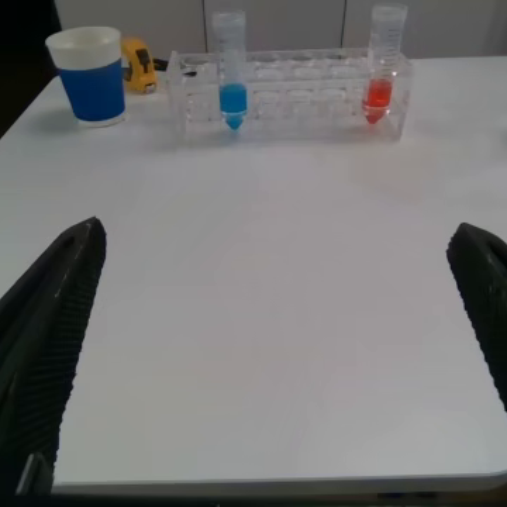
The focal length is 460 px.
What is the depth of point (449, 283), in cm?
30.6
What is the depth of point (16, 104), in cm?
247.4
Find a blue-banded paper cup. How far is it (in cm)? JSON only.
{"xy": [83, 48], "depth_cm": 45.6}
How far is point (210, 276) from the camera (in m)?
0.322
